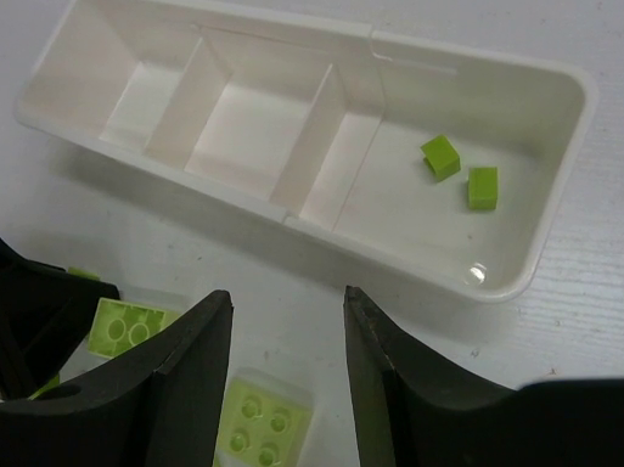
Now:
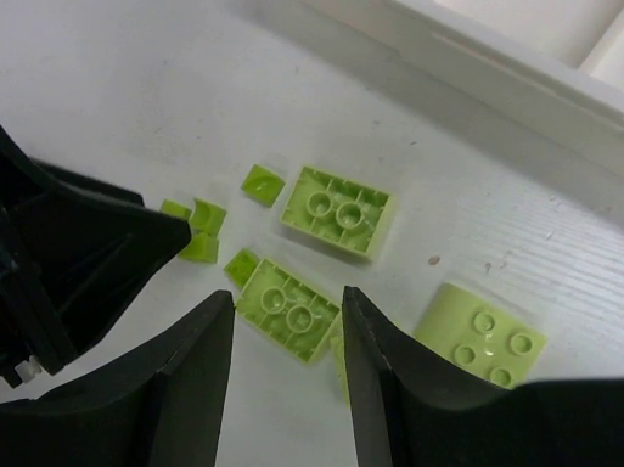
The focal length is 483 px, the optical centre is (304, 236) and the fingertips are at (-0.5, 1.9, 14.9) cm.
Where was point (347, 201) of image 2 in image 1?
[136, 323]
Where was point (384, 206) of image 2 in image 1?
[162, 322]
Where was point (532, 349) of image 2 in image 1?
[288, 425]
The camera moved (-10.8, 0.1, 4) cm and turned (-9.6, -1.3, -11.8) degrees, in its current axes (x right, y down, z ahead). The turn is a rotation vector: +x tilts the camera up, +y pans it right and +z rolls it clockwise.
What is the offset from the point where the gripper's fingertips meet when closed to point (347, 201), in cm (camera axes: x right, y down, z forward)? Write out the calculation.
Match in image 1: (136, 323)
Lens distortion: small
Corrected for the turn = (136, 323) rotated by (9.6, 1.3, 11.8) degrees = (144, 207)
Parallax in x = 144 - 347 = -203 px
Pixels from centre = 144 - 304 = -160 px
Depth = (focal length * move right - pixels from centre * move ahead) / parallax = (483 * (-10.8) - (-160) * 4) / (-203) = (-5216.4 - (-640)) / (-203) = -4576.4 / (-203) = 22.5 cm
Right of the camera = (x - centre x) * depth / focal length = (347 - 304) * 22.5 / 483 = 2.0 cm
Down from the camera = (y - centre y) * depth / focal length = (201 - 236) * 22.5 / 483 = -1.6 cm
From the fingertips = (right, down, depth) - fingertips = (2.0, -1.6, 22.5) - (-0.5, 1.9, 14.9) = (2.5, -3.5, 7.6) cm
Would the fingertips close on that exact spot? no
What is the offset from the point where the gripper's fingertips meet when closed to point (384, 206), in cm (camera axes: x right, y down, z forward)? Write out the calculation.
Match in image 1: (162, 322)
Lens distortion: small
Corrected for the turn = (162, 322) rotated by (9.6, 1.3, 11.8) degrees = (169, 211)
Parallax in x = 169 - 384 = -215 px
Pixels from centre = 169 - 304 = -135 px
Depth = (focal length * move right - pixels from centre * move ahead) / parallax = (483 * (-10.8) - (-135) * 4) / (-215) = (-5216.4 - (-540)) / (-215) = -4676.4 / (-215) = 21.8 cm
Right of the camera = (x - centre x) * depth / focal length = (384 - 304) * 21.8 / 483 = 3.6 cm
Down from the camera = (y - centre y) * depth / focal length = (206 - 236) * 21.8 / 483 = -1.4 cm
From the fingertips = (right, down, depth) - fingertips = (3.6, -1.4, 21.8) - (-0.5, 1.9, 14.9) = (4.1, -3.3, 6.9) cm
Would the fingertips close on that exact spot? no
